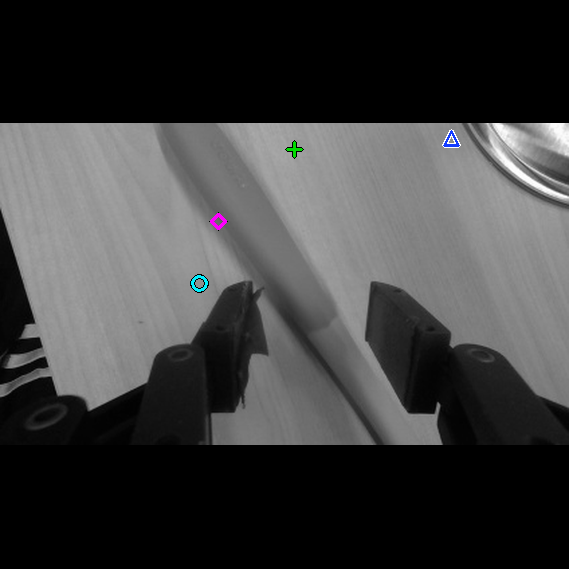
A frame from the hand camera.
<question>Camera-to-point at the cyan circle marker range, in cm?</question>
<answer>12.5</answer>
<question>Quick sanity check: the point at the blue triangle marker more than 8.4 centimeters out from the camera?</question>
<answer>Yes.</answer>
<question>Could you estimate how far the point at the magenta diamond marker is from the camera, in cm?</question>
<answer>12.8</answer>
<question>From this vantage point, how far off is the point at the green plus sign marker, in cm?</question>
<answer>13.5</answer>
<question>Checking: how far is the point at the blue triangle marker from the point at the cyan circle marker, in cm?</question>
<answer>14.2</answer>
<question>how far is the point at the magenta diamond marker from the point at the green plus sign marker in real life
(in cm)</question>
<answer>4.9</answer>
